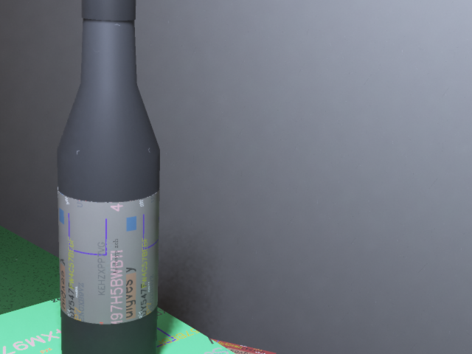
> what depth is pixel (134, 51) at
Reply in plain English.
Close to 41.8 cm.
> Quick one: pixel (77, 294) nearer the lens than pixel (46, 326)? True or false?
True.
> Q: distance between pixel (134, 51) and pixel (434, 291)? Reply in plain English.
It's about 30.8 cm.
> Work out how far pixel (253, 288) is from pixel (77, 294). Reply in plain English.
I'd say 31.2 cm.
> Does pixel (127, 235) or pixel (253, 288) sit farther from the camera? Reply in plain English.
That's pixel (253, 288).
